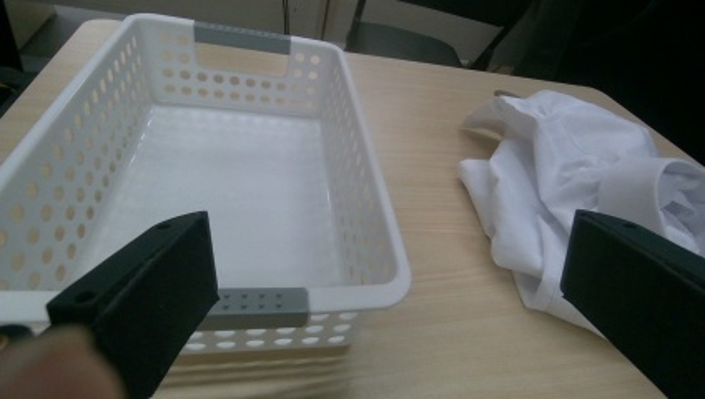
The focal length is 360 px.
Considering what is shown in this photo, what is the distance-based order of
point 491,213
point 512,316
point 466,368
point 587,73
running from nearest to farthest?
point 466,368
point 512,316
point 491,213
point 587,73

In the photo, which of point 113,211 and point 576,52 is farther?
point 576,52

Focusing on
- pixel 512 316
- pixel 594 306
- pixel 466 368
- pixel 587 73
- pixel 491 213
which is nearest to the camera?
pixel 594 306

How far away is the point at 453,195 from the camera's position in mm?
331

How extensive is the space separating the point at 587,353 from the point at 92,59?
373 mm

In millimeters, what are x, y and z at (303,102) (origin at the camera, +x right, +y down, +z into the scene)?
(-48, -95, 352)

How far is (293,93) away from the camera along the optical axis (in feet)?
1.136

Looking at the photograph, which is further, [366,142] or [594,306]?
[366,142]

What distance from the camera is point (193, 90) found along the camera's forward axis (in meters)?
0.328

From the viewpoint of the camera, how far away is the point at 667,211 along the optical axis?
262mm

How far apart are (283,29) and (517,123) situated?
133.4 centimetres

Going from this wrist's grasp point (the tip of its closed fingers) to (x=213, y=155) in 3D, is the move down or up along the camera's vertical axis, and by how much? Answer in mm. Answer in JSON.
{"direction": "up", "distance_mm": 44}

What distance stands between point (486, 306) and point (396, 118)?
0.231 m

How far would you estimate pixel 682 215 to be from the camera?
265 mm

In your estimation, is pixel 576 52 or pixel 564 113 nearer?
pixel 564 113

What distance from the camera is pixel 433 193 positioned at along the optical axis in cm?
32.5

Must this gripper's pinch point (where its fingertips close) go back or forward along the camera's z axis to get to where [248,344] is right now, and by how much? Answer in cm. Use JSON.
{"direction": "forward", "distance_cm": 6.9}

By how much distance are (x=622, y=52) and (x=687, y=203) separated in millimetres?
1284

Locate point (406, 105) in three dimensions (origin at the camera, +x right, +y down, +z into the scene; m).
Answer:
(0.065, -0.114, 0.435)

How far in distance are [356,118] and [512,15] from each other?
101.1 cm

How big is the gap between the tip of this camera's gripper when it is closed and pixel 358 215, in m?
0.110

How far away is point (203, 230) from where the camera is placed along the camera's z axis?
0.274 feet

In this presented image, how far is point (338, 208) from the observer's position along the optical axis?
0.268m

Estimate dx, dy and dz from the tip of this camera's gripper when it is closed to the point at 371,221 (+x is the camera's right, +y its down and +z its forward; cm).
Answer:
(0.1, 0.5, 8.8)

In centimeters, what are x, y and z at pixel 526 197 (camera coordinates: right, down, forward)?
(14.4, -0.2, 29.8)

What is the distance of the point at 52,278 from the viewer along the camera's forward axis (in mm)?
179

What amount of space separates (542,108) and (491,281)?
0.151m
